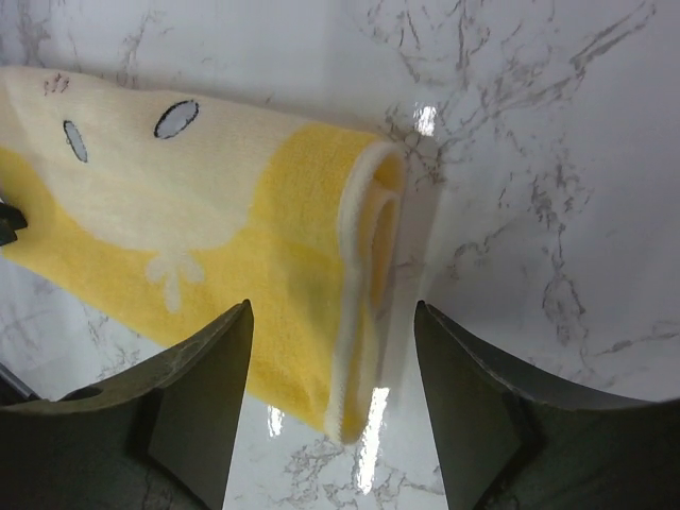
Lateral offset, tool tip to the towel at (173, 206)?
Left 69 mm.
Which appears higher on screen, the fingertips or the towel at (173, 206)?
The towel at (173, 206).
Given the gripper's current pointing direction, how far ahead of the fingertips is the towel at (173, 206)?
53 mm.
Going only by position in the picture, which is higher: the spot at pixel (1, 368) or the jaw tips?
The jaw tips.
